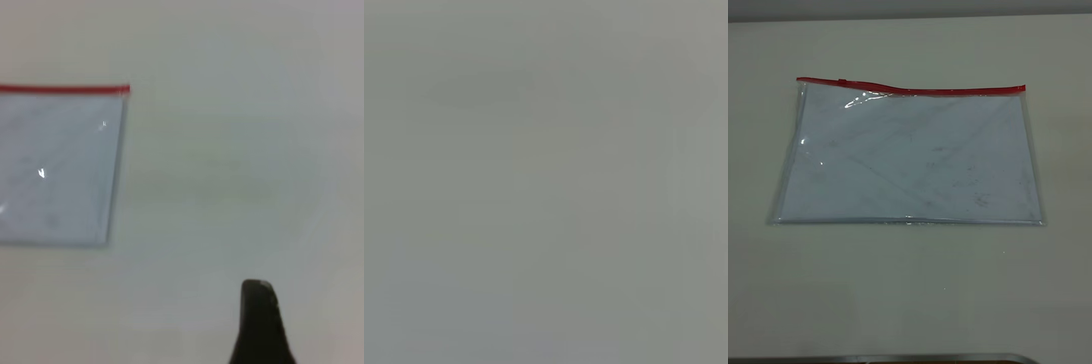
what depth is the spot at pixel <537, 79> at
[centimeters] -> 52.4cm
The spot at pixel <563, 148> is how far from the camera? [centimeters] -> 51.4cm
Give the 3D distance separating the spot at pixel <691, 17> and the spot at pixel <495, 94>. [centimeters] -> 11.3cm
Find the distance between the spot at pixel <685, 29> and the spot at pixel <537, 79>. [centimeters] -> 8.4cm
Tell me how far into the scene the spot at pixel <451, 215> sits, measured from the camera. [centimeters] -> 49.7cm
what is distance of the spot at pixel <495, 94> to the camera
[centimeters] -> 52.0cm
